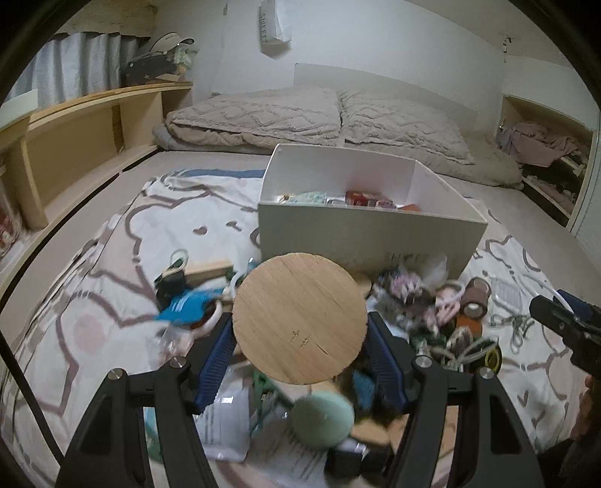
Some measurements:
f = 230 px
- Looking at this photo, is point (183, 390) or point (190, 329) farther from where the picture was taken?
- point (190, 329)
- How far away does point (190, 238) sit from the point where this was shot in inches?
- 13.6 in
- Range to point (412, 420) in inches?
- 1.8 in
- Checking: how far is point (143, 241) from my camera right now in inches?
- 12.4 in
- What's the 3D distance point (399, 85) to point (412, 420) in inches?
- 54.7 in
